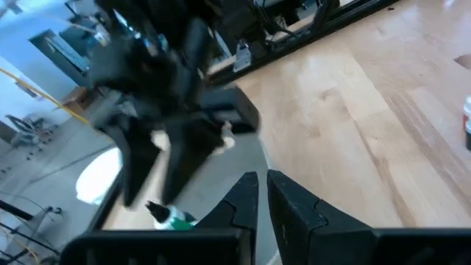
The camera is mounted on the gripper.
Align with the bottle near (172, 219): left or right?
left
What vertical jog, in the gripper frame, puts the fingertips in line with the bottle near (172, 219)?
78 mm down
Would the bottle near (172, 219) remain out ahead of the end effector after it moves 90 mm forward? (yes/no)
no
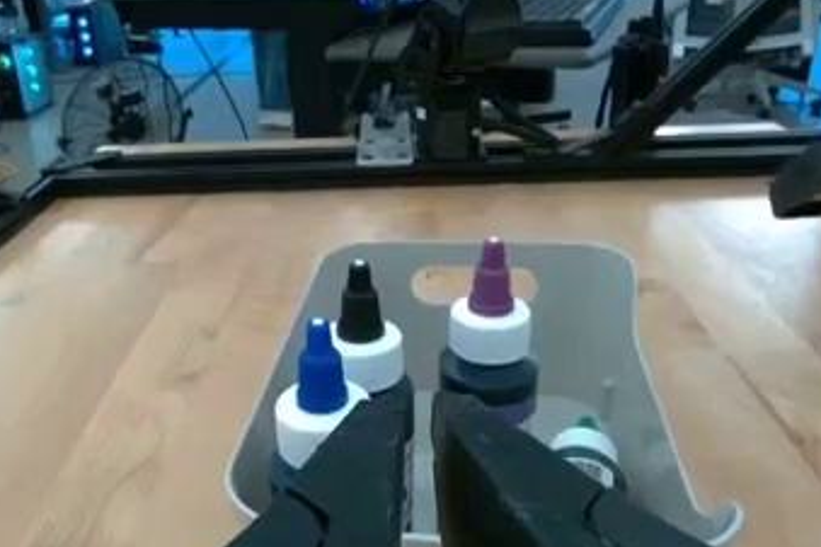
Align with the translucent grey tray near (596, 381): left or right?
right
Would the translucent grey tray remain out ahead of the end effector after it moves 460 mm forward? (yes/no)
no
